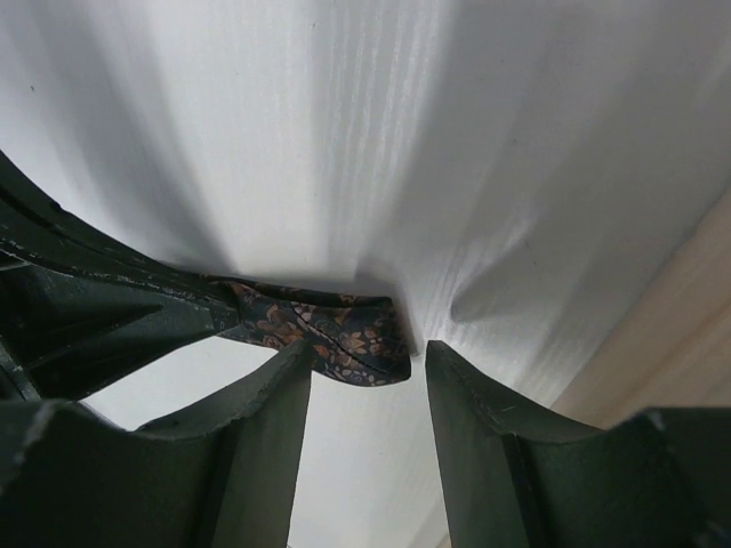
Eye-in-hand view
Which would the camera see as farther away: the point at (x=99, y=122) or the point at (x=321, y=79)?
Of the point at (x=99, y=122) and the point at (x=321, y=79), the camera is farther from the point at (x=99, y=122).
the depth at the point at (x=649, y=138)? Report lengths in inches.
The distance from the camera to the point at (x=649, y=138) is 4.3 inches.
Does the point at (x=211, y=148) sit beyond the 17 inches mark from the camera?
No.
Give me the range from the camera to the point at (x=168, y=256). Report lengths in inches.
Relative to the camera, the point at (x=168, y=256) sits at a depth of 9.8 inches.
Camera-to-point at (x=407, y=107) range? Report lengths in inches.
The point at (x=407, y=107) appears at a camera distance of 5.3 inches.
What's the camera depth reading for the point at (x=128, y=57)? Report lengths in inches.
The point at (x=128, y=57) appears at a camera distance of 7.0 inches.
